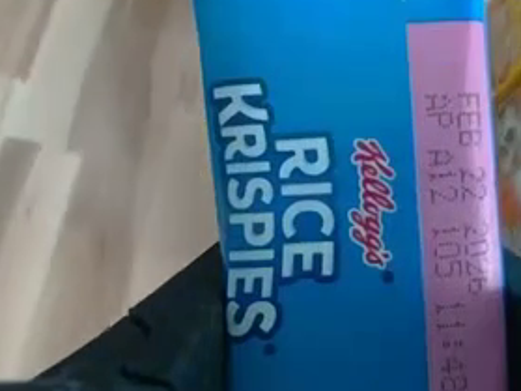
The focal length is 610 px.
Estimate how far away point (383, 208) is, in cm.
8.4
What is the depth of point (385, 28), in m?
0.085
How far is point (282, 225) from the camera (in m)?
0.085
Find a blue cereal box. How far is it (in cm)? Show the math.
Position in the image: (346, 58)
Endpoints: (219, 226), (495, 208)
Apparent size = sqrt((495 - 219)**2 + (226 - 208)**2) = 277 px
Actual size ~ 3.9 cm
Distance = focal length * actual size / apparent size = 610 * 3.9 / 277 = 8.6 cm
